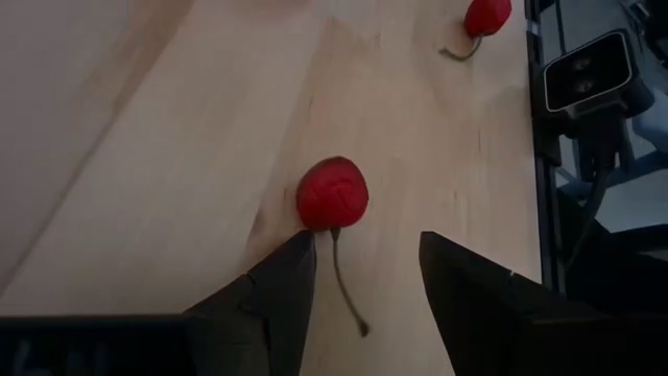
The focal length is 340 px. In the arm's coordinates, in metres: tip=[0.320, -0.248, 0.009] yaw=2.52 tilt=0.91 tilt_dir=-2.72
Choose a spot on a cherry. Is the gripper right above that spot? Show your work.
Cherry: pixel (333, 193)
Spot straight below the gripper: (344, 257)
Gap right in the image ≈ -0.014 m
Gap up in the image ≈ 0.016 m
Image right, in the arm's axes = (cos(yaw), sin(yaw)) = (cos(2.52), sin(2.52)) = (-0.813, 0.582)
Image up, in the arm's axes = (-sin(yaw), cos(yaw)) = (-0.582, -0.813)
Move = gap right * image right + gap up * image up = -0.014 * (-0.813, 0.582) + 0.016 * (-0.582, -0.813) = (0.002, -0.021) m
Target = tip + move = (0.320, -0.248) + (0.002, -0.021) = (0.322, -0.269) m
Length of the move = sqrt(0.002^2 + (-0.021)^2) = 0.021 m
Lined up (within 0.02 m)? 0.021 >= 0.02, so no
